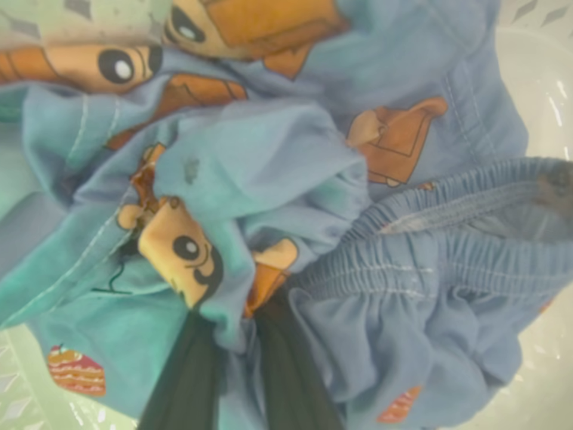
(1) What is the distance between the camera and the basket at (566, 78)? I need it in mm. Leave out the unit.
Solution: 110
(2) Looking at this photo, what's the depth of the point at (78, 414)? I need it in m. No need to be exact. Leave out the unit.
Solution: 0.13
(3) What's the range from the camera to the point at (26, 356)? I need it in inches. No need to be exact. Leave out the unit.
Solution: 5
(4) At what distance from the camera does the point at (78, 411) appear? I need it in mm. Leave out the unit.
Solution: 129
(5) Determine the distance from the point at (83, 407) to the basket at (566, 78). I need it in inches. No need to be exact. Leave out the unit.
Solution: 10
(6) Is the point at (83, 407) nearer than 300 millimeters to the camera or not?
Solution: Yes
